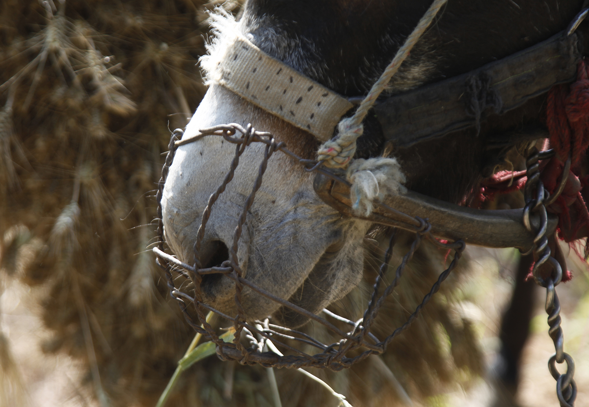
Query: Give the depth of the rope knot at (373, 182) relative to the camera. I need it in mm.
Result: About 452 millimeters
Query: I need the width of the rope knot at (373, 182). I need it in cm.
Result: About 4.3 centimeters
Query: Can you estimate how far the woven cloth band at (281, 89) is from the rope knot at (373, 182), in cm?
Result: About 10.6 centimeters
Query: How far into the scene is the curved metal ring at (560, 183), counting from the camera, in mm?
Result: About 504 millimeters
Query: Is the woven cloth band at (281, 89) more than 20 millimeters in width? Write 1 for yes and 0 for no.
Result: 1
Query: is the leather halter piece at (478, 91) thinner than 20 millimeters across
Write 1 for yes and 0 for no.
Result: 0
